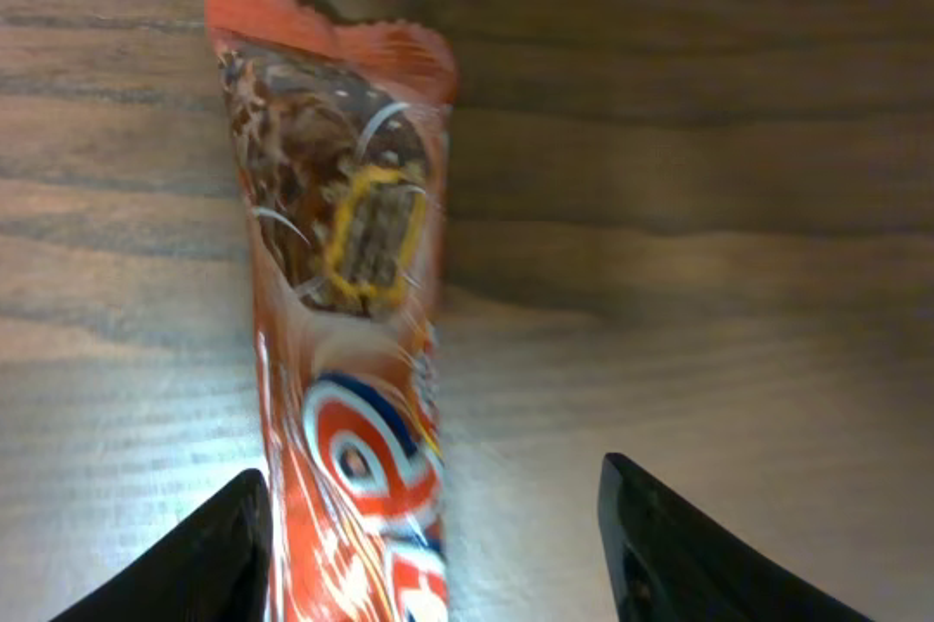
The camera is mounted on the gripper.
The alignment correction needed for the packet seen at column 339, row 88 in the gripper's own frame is 2 centimeters left and 6 centimeters up.
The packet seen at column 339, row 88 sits 8 centimeters from the gripper's fingertips.
